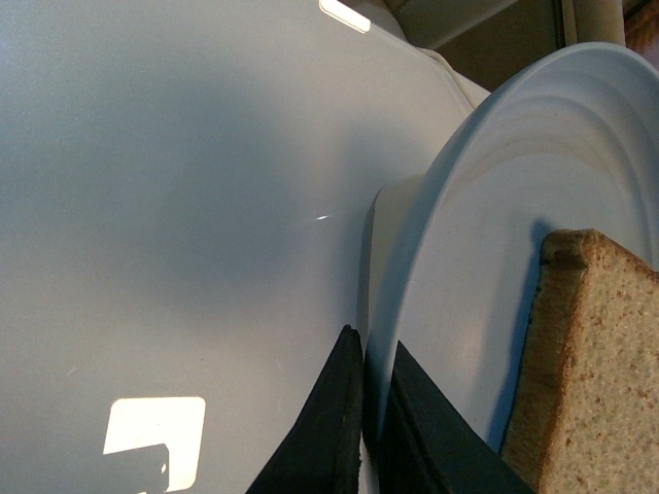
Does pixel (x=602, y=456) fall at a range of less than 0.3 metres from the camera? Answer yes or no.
yes
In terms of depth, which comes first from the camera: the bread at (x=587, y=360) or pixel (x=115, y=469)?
the bread at (x=587, y=360)
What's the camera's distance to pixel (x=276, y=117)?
about 42.3 centimetres
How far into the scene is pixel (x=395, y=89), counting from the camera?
about 53.1 centimetres
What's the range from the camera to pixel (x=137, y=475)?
about 30.6 centimetres
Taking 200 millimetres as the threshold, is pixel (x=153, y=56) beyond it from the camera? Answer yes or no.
yes
